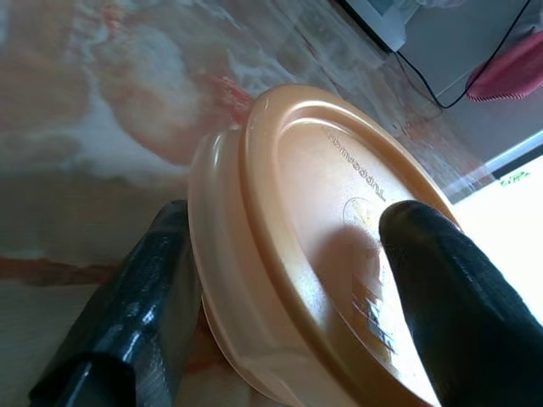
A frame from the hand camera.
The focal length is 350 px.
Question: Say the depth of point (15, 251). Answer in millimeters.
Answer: 94 millimeters

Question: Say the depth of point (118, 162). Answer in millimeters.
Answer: 133 millimeters

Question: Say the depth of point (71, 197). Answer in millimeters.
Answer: 113 millimeters

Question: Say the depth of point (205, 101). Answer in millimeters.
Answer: 193 millimeters

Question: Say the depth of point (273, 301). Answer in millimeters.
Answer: 68 millimeters

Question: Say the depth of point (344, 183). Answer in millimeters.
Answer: 130 millimeters

